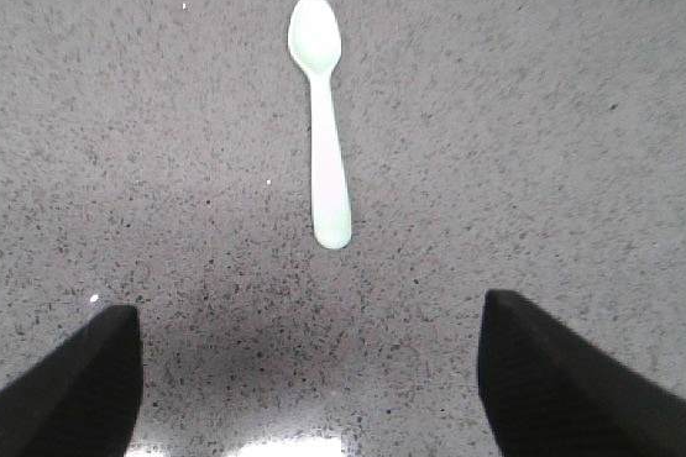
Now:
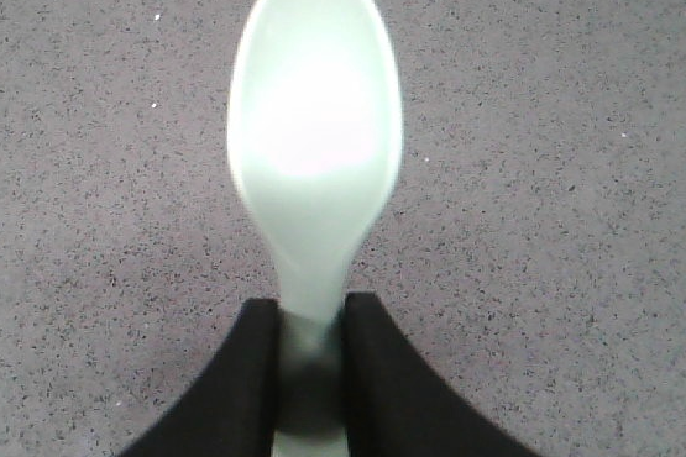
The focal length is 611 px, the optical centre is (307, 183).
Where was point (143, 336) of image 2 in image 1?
[129, 225]
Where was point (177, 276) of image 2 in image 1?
[172, 161]
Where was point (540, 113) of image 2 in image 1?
[582, 26]
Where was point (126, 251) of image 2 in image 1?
[113, 128]
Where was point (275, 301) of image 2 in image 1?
on the gripper
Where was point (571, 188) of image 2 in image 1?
[611, 108]
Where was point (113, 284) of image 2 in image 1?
[95, 164]
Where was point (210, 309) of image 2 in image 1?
[209, 202]
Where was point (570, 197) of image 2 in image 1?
[609, 117]
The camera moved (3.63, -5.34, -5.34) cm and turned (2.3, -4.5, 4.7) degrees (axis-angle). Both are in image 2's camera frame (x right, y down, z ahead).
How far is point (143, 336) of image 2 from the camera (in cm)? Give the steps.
Same point in image 1: (129, 225)
Lens distortion: small
With the camera's turn undone = (129, 225) rotated by (-2.3, 4.5, -4.7) degrees = (184, 261)
Shift in y = 261 - 336 = -75 px
Pixels from centre = 261 - 183 = 78 px
Depth = (focal length * move down - pixels from centre * move ahead) / shift = (611 * (-5.34) - 78 * (-5.34)) / (-75) = (-3262.74 - (-416.52)) / (-75) = -2846.22 / (-75) = 37.9 cm
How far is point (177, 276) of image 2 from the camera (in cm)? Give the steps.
Same point in image 1: (172, 161)
Lens distortion: small
With the camera's turn undone = (172, 161) rotated by (-2.3, 4.5, -4.7) degrees = (221, 195)
Shift in y = 195 - 276 = -81 px
Pixels from centre = 195 - 183 = 12 px
Depth = (focal length * move down - pixels from centre * move ahead) / shift = (611 * (-5.34) - 12 * (-5.34)) / (-81) = (-3262.74 - (-64.08)) / (-81) = -3198.66 / (-81) = 39.5 cm
